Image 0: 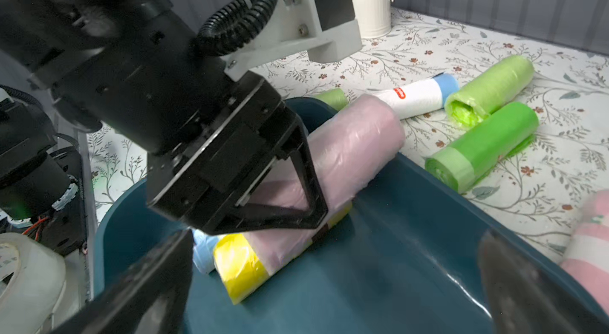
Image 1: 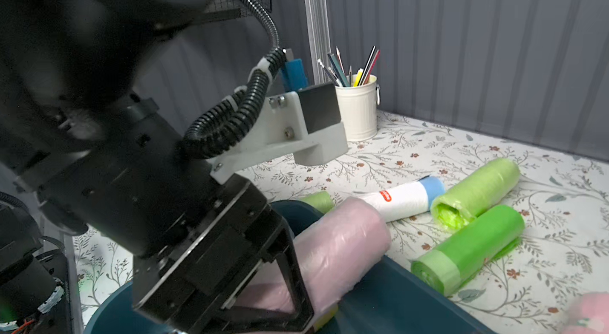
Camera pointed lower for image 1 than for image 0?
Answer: no
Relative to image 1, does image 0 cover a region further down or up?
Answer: down
